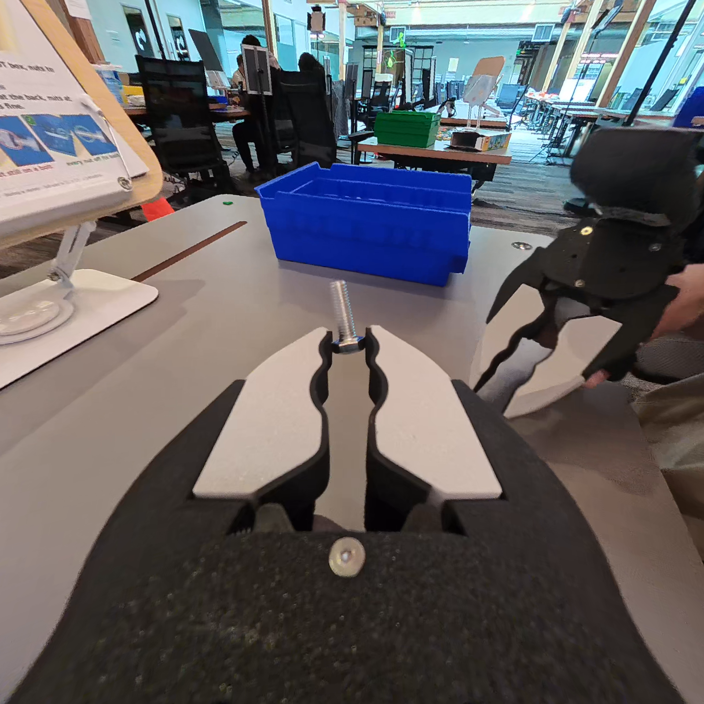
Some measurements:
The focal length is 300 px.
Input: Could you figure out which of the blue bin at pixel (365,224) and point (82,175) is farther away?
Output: It's the blue bin at pixel (365,224).
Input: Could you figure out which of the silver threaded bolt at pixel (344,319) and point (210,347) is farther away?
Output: It's point (210,347).
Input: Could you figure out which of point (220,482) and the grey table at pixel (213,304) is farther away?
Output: It's the grey table at pixel (213,304).
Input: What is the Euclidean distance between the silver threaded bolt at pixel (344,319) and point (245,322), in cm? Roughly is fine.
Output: Best guess: 25 cm.
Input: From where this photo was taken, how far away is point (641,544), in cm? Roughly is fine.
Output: About 18 cm.
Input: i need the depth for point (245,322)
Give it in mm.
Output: Around 344 mm.
